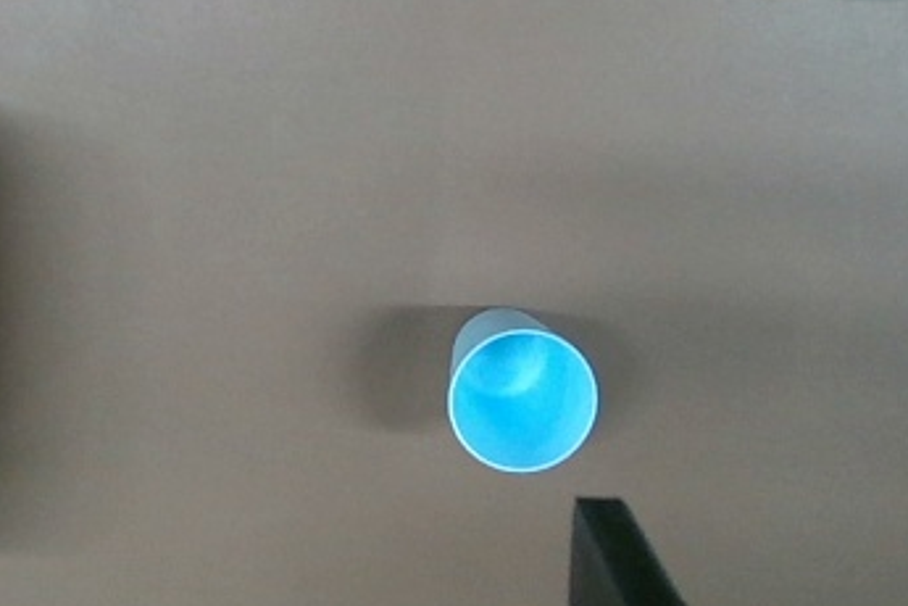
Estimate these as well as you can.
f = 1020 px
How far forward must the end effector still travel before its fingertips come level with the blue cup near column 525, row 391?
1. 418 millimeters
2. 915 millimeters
1.
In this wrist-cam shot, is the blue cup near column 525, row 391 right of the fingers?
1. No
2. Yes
2.
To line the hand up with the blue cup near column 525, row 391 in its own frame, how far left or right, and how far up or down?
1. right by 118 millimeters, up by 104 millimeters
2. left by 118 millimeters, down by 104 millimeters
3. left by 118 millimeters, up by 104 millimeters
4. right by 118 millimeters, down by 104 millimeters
4.
